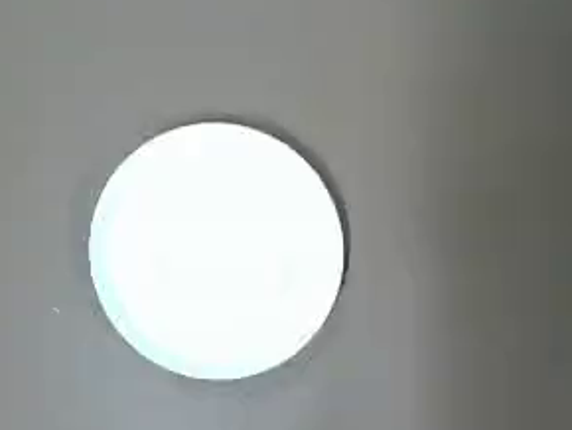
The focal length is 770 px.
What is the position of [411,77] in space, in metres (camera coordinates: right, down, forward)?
(0.090, -0.096, 0.564)

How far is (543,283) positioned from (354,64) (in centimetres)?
21.0

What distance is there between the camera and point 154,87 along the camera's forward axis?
0.577 metres

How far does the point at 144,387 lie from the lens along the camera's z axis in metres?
0.580

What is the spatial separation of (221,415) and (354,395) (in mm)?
103

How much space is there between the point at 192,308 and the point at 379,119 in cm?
19.5

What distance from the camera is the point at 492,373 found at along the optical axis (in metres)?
0.562

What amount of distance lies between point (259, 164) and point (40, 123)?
0.544 feet

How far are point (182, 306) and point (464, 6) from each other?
0.295 m

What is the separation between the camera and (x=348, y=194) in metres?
0.568

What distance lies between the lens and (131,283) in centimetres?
57.0

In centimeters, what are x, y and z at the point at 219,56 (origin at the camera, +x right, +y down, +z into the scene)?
(-4.7, -11.2, 57.3)

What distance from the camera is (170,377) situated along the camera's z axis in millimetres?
578

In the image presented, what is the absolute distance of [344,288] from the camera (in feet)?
1.866

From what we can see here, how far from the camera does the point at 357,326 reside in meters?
0.568

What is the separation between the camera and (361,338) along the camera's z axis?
22.38 inches

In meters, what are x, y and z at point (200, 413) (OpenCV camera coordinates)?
(-0.066, 0.153, 0.577)

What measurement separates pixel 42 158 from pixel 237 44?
0.548 feet
